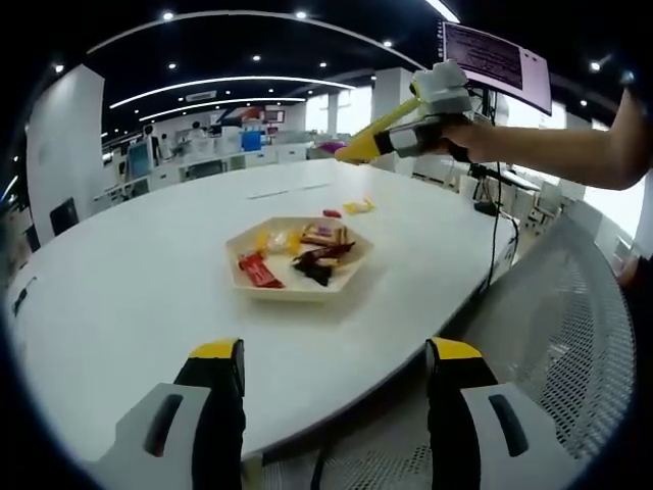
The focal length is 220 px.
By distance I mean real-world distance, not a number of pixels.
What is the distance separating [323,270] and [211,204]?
46.3cm

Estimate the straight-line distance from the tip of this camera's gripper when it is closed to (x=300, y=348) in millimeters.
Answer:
84

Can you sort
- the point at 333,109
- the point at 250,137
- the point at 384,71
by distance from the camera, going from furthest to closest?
1. the point at 333,109
2. the point at 384,71
3. the point at 250,137

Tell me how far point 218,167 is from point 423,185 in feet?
9.714

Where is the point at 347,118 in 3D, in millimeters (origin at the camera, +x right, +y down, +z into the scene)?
(329, -3344, 4854)

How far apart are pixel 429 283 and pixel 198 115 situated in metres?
6.950

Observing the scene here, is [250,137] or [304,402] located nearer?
[304,402]

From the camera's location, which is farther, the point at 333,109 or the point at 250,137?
the point at 333,109

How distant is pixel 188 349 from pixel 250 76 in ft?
18.209

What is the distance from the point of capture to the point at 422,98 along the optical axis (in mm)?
198

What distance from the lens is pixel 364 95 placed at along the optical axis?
13.985ft

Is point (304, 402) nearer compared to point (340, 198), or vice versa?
point (304, 402)

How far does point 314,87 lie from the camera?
15.138 ft

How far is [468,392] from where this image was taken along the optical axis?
0.186 ft

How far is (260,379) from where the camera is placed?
15.5 cm

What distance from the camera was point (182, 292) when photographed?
0.771 feet

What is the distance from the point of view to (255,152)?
2136 mm

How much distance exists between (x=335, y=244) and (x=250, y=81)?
5950 mm

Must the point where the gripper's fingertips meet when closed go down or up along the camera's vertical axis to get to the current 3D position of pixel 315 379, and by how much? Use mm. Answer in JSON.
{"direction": "down", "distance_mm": 62}

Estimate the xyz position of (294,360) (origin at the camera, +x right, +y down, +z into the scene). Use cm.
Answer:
(-3.7, 10.3, 17.6)

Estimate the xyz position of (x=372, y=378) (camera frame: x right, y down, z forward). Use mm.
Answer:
(34, 114, 162)

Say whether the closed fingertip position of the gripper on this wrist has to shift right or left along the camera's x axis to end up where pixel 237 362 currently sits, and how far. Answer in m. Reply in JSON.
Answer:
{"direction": "left", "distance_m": 0.043}

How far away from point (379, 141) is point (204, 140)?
7.690 feet

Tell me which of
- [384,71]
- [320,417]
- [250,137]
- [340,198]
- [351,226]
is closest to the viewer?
[320,417]

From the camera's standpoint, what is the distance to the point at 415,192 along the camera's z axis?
2.334 feet

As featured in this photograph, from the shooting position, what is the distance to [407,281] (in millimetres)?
285

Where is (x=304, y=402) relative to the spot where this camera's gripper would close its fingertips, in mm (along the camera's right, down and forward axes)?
(-22, 74, 16)
